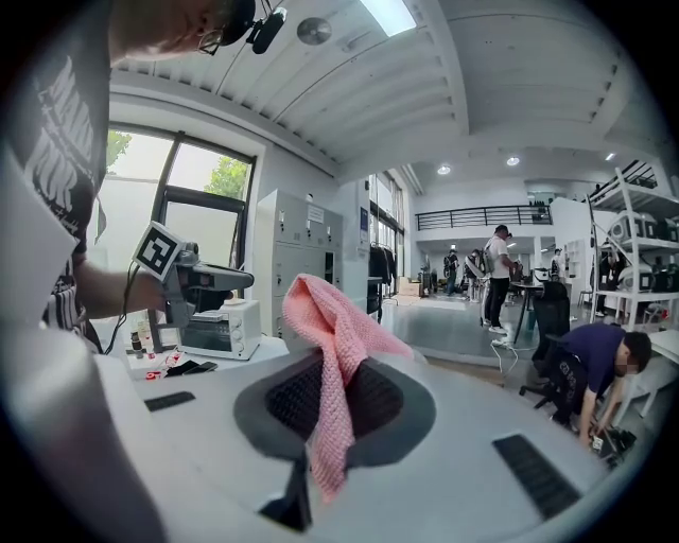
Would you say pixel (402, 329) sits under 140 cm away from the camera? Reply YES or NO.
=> NO.
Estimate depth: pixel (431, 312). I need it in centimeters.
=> 311
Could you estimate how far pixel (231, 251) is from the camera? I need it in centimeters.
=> 162
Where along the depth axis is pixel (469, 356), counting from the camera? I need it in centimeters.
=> 130
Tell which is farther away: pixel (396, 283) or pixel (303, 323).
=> pixel (396, 283)
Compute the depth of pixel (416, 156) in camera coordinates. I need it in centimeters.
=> 159
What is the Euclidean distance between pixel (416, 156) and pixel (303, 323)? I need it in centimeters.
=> 225
